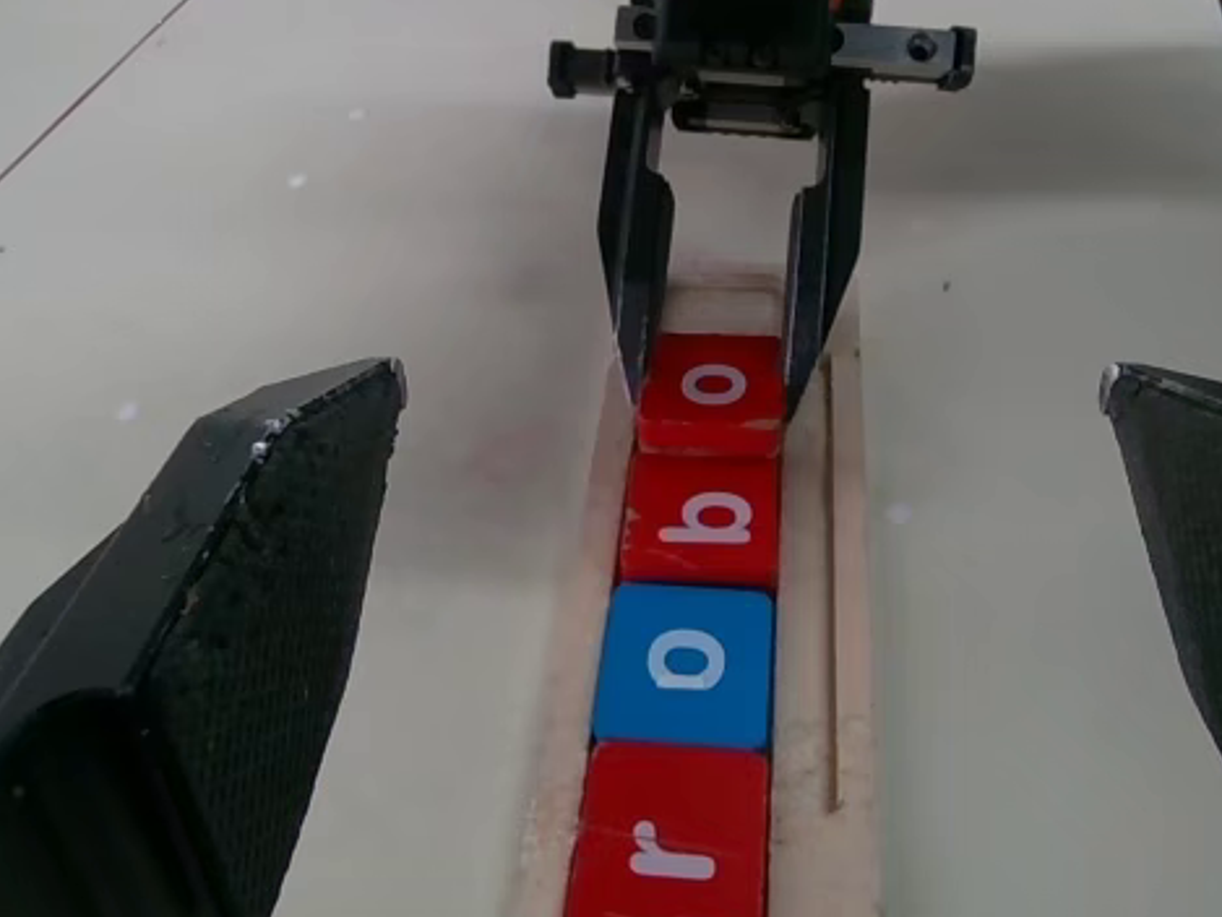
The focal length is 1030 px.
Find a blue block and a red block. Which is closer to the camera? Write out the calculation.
Blue block: pixel (689, 652), depth ≈ 19.1 cm
Red block: pixel (670, 847), depth ≈ 16.8 cm
Depths: 16.8 < 19.1
Closer: red block
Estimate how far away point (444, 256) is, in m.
0.272
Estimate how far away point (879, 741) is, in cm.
18.4
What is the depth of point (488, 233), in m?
0.278
